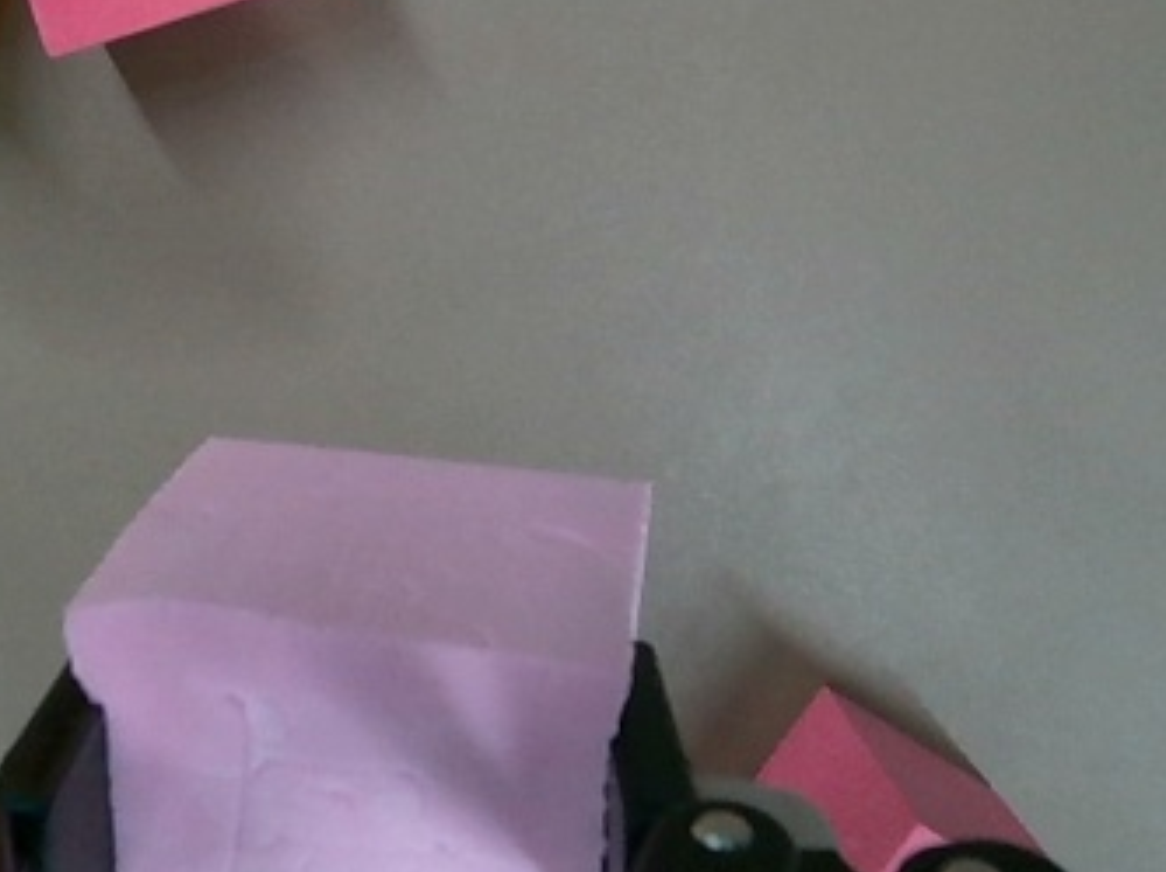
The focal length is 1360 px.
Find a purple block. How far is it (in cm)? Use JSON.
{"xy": [355, 660], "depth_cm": 13.4}
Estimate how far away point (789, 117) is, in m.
0.320
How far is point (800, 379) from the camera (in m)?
0.333
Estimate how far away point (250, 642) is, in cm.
13.5
